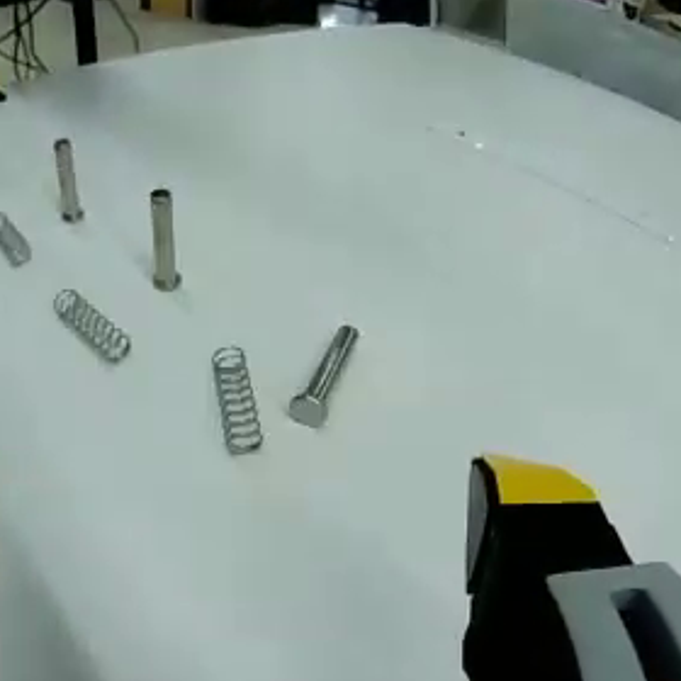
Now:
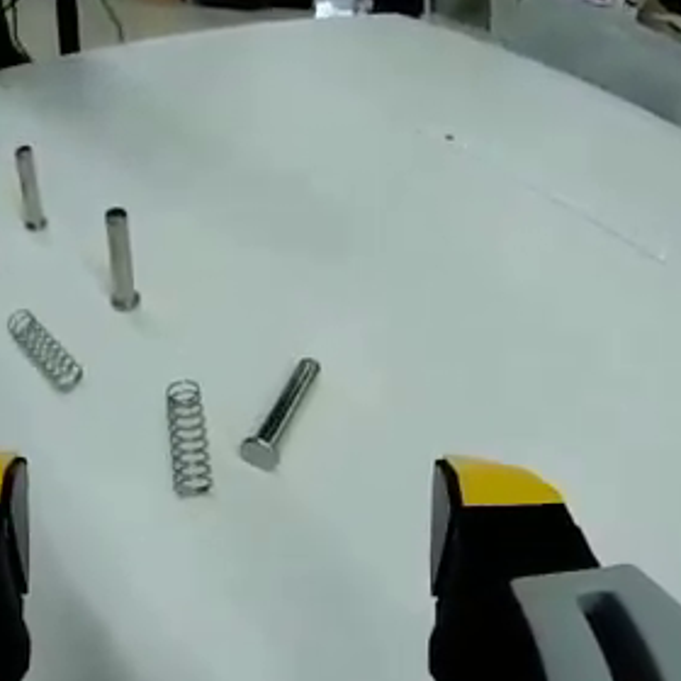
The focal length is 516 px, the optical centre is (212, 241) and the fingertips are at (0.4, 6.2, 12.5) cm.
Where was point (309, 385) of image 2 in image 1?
[349, 349]
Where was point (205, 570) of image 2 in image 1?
[258, 525]
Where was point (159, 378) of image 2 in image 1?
[204, 347]
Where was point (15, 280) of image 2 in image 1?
[57, 265]
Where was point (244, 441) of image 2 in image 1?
[292, 399]
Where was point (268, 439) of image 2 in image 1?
[316, 396]
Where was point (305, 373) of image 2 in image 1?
[344, 338]
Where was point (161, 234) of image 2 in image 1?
[201, 223]
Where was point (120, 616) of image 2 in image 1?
[161, 589]
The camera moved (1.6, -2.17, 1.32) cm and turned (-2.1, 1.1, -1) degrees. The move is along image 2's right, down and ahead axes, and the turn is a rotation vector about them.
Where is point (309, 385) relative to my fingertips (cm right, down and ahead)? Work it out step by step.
Match in image 1: (349, 349)
Lens distortion: small
Without the rotation = (349, 349) rotated by (2.1, -1.1, 1) degrees = (336, 331)
Disparity in y = 331 - 385 = -54 px
Pixels from centre = 331 - 241 = 90 px
Depth = (focal length · move down - pixels from centre · move ahead) / disparity = (516 · (-2.17) - 90 · 1.32) / (-54) = (-1119.72 - 118.8) / (-54) = -1238.52 / (-54) = 22.9 cm
Right of the camera ≈ 4.5 cm
Down from the camera ≈ 6.7 cm
From the fingertips = (right, down, depth) - fingertips = (4.5, 6.7, 22.9) - (0.4, 6.2, 12.5) = (4.1, 0.5, 10.4) cm
Would the fingertips close on that exact spot? no
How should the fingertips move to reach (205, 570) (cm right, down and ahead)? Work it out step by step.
Match in image 1: (258, 525)
Lens distortion: too large to triangulate
Estimated depth ≈ 16.2 cm
Right of the camera ≈ -0.3 cm
Down from the camera ≈ 12.1 cm
From the fingertips = (right, down, depth) - fingertips = (-0.3, 12.1, 16.2) - (0.4, 6.2, 12.5) = (-0.7, 5.9, 3.7) cm
Would the fingertips close on that exact spot? no
